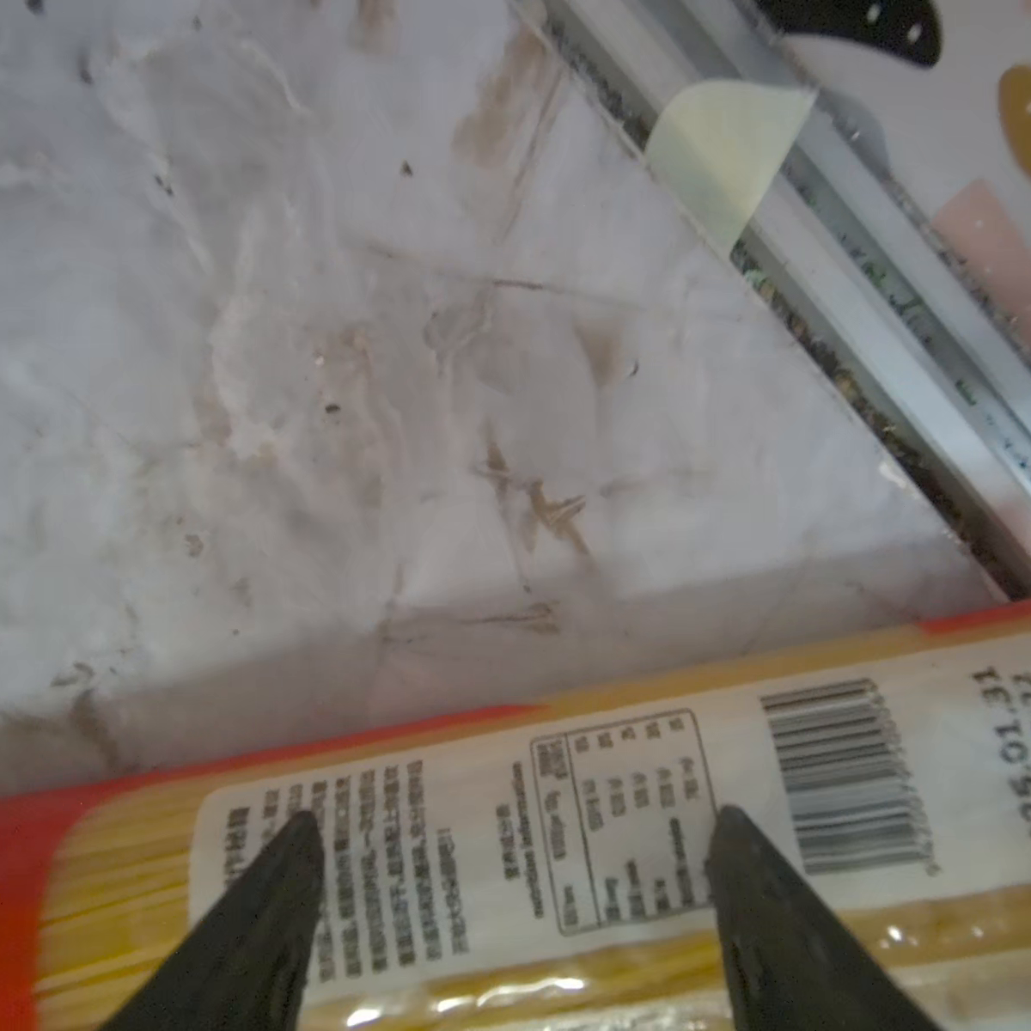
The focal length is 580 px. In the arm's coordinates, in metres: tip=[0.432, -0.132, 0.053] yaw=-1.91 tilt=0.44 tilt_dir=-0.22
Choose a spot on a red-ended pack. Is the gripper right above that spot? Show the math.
Red-ended pack: at (956, 759)
Spot straight below the gripper: (511, 820)
Offset right in the picture ≈ 0.075 m
Offset up in the picture ≈ 0.010 m
Picture right, in the arm's axes = (cos(yaw), sin(yaw)) = (cos(-1.91), sin(-1.91)) = (-0.333, -0.943)
Picture up, in the arm's axes = (-sin(yaw), cos(yaw)) = (0.943, -0.333)
Move = offset right × picture right + offset up × picture up = 0.075 × (-0.333, -0.943) + 0.010 × (0.943, -0.333) = (-0.016, -0.074) m
Goal = tip + move = (0.432, -0.132) + (-0.016, -0.074) = (0.416, -0.206) m
Distance to move = √((-0.016)² + (-0.074)²) = 0.076 m
Lined up (within 0.02 m)? 0.076 ≥ 0.02, so no
